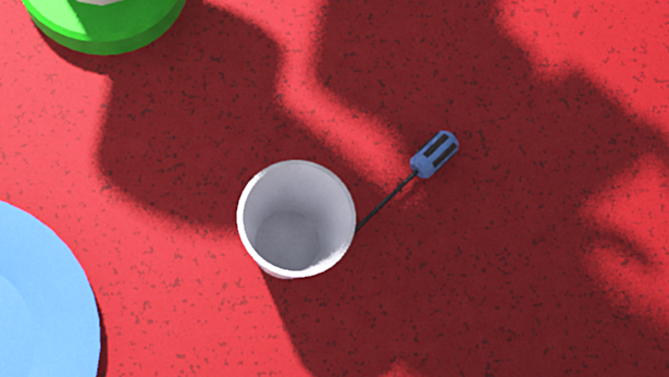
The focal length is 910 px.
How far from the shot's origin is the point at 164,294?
2.253ft

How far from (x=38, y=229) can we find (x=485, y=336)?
351 millimetres

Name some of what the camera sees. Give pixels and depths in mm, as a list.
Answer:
- cup (296,219): 708 mm
- screwdriver (423,165): 712 mm

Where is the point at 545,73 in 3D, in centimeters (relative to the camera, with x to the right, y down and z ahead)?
(17.7, -9.6, 76.7)

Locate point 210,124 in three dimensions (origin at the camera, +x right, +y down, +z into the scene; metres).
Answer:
(-0.099, -0.051, 0.722)

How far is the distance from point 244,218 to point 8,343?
0.673 feet

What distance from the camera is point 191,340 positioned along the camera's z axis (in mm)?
681

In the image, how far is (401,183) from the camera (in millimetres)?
716

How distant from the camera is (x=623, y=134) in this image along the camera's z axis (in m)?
0.762

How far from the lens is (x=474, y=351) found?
27.75 inches

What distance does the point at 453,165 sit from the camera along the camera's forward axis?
0.738 metres

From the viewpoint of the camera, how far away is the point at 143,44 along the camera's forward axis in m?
0.722

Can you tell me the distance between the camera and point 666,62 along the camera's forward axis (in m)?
0.782
